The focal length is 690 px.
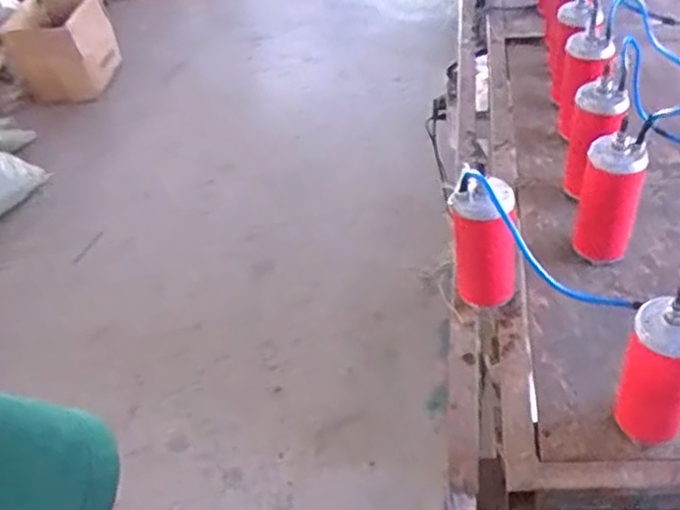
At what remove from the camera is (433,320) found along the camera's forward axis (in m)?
2.00

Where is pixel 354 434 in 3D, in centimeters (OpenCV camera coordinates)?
(4.1, 44.9, 171.2)

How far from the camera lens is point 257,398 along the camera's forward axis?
1.83 metres

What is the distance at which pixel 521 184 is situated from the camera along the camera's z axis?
3.764 feet

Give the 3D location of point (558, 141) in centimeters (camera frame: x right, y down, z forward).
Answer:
(37.9, -19.5, 117.7)

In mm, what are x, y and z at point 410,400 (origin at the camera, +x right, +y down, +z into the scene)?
(186, 378, 1767)

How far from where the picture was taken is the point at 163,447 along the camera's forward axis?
1.75 meters

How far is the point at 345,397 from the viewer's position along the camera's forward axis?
1829 millimetres

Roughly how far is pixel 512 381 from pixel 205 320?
138.5 cm

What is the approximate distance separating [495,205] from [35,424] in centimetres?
57.6

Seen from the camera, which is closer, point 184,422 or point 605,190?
point 605,190

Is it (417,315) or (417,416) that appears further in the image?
(417,315)

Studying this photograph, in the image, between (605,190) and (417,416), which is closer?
(605,190)

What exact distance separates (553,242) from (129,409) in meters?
1.31

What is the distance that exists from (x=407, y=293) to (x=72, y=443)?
5.729 ft

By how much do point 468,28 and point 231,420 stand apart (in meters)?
1.10

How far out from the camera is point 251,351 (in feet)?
6.40

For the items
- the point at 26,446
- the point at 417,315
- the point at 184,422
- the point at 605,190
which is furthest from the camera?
the point at 417,315

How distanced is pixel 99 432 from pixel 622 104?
0.82 m

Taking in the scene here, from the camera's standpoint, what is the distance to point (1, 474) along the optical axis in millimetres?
328

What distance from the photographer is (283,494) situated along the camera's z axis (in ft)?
5.37

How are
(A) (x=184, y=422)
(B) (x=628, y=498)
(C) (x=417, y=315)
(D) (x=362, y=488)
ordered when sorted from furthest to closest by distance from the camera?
(C) (x=417, y=315), (A) (x=184, y=422), (D) (x=362, y=488), (B) (x=628, y=498)

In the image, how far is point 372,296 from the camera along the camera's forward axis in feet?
6.90
